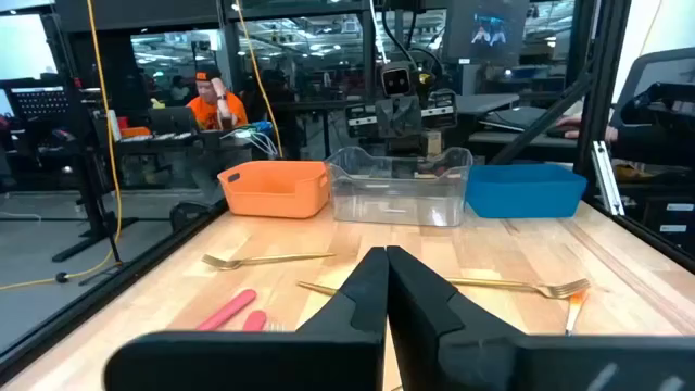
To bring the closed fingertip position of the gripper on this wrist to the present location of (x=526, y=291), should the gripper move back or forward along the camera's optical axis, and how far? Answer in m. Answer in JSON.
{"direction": "forward", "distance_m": 0.299}

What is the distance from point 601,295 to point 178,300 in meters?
0.49

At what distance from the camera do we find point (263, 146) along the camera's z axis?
7.337 ft

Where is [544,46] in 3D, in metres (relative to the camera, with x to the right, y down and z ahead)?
(1.880, -1.477, 3.370)

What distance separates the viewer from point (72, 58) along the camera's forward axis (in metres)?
3.37

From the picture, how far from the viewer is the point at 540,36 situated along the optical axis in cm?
335.7

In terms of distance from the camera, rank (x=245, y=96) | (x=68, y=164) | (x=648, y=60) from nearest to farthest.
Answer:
(x=648, y=60) < (x=68, y=164) < (x=245, y=96)

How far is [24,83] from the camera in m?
2.01

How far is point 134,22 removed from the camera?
3.23 metres

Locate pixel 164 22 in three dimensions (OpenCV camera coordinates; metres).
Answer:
(-1.734, -1.647, 3.247)

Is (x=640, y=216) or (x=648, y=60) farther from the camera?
(x=648, y=60)

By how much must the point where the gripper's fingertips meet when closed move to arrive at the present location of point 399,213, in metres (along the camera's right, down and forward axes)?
(0.073, 0.006, 0.493)

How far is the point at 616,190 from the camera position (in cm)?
63.4

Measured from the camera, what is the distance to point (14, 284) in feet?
7.08

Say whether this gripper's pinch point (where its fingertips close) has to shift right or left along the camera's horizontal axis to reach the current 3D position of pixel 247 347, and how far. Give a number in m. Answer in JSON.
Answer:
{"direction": "left", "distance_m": 0.020}

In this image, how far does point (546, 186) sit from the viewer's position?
0.58 m

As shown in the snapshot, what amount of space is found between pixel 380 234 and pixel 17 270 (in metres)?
2.89

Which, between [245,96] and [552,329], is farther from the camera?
[245,96]

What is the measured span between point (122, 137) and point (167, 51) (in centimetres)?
158.5

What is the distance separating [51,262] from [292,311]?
2878mm

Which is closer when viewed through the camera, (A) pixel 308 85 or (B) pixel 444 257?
(B) pixel 444 257

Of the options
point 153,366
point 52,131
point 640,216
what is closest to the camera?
point 153,366

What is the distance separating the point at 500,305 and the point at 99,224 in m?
3.20

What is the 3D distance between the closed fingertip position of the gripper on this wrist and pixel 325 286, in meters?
0.34

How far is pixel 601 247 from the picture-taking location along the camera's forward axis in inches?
19.85

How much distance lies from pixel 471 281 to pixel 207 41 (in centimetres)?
368.5

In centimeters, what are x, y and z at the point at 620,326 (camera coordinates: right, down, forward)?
(26.9, 12.7, 34.6)
